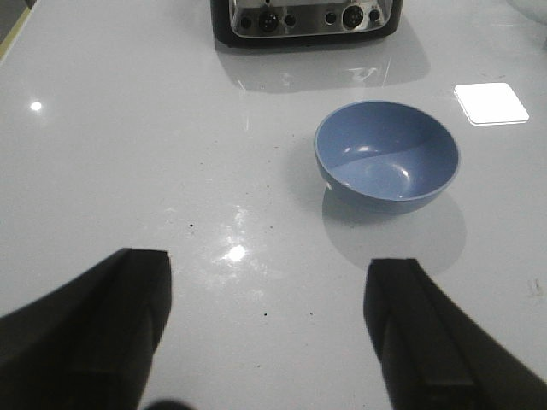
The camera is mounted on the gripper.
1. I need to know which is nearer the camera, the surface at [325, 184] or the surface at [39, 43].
The surface at [325, 184]
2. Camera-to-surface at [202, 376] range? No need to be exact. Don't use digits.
Three hundred nineteen millimetres
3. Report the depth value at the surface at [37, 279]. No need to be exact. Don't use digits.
Three hundred seventy-five millimetres
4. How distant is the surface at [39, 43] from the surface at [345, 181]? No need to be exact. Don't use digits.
Five hundred nine millimetres
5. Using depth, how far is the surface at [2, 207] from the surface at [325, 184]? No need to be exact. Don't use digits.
Three hundred thirty millimetres
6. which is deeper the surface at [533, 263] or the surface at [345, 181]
The surface at [345, 181]
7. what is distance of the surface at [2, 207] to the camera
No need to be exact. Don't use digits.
Four hundred twenty-eight millimetres
